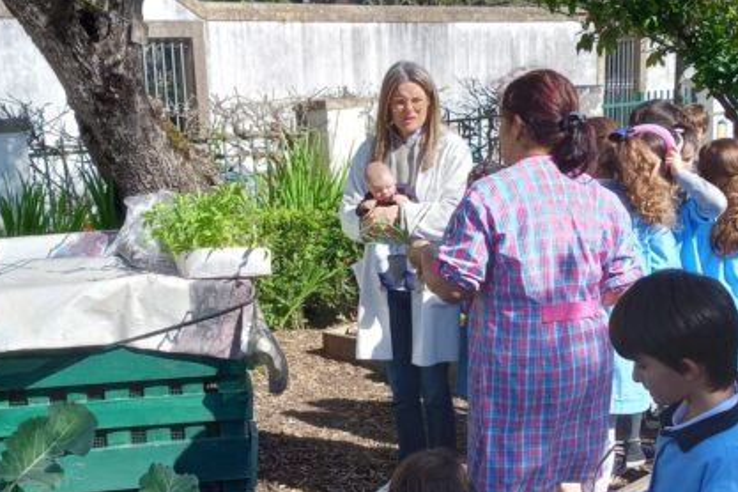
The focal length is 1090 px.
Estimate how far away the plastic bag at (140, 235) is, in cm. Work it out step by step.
Endpoints: (149, 193), (149, 272)
Real span ~ 30.6 cm
Span in the image = 272 - 193 = 79 px
Distance from the camera = focal length * real span / span in the image = 1090 * 30.6 / 79 = 422.2 cm
